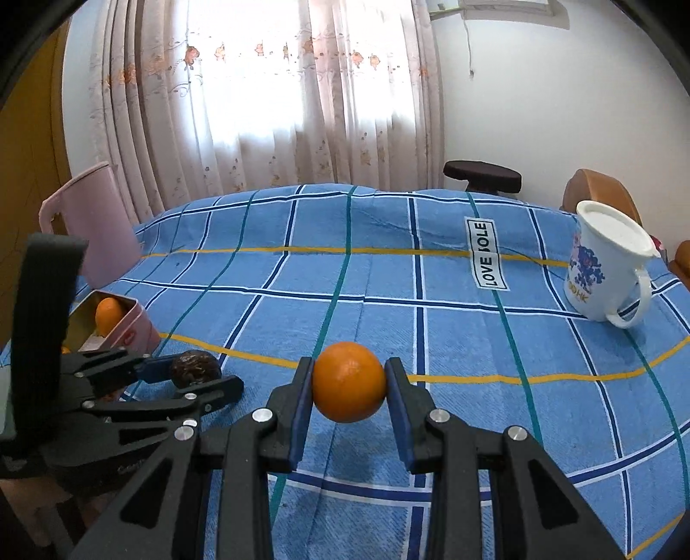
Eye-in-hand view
From where the camera stands, is the spot at x=189, y=330 or the spot at x=428, y=93 closer?

spot at x=189, y=330

Estimate the distance between the camera and the spot at x=214, y=90. [centimeters] Number only.

73.9

If you measured straight from the spot at x=214, y=90 to the spot at x=189, y=330 with a ruler, what would you get, in centimeters? Number only.

110.5

Check if the spot at x=387, y=451 is closer to camera than the spot at x=220, y=413.

Yes

Find which of the spot at x=312, y=492 and the spot at x=274, y=182 lies farther from the camera.

spot at x=274, y=182

